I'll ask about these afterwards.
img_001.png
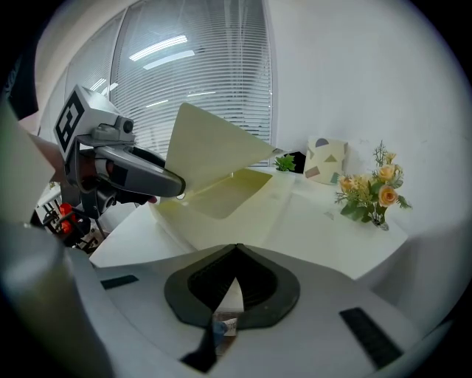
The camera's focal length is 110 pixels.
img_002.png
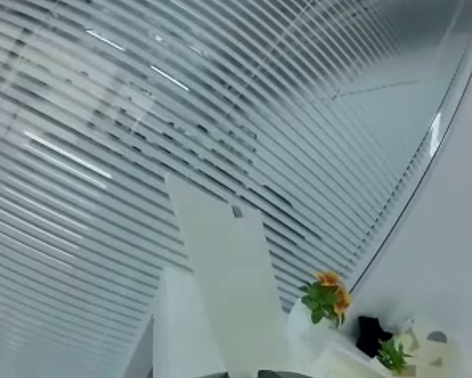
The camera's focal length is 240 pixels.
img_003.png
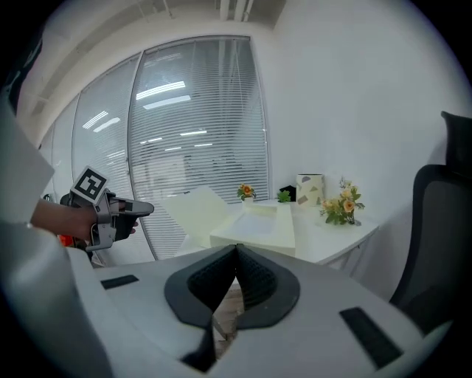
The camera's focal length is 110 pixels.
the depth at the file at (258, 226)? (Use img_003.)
Its depth is about 41.8 centimeters.
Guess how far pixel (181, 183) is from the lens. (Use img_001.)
11.1 centimeters or so.
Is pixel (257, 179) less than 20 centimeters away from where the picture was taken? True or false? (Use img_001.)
False
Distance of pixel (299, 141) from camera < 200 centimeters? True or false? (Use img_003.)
True
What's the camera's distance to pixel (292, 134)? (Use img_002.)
Looks like 50.0 centimeters.
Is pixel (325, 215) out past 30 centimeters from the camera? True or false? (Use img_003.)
True
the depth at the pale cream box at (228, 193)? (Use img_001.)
Estimated at 32.6 centimeters.
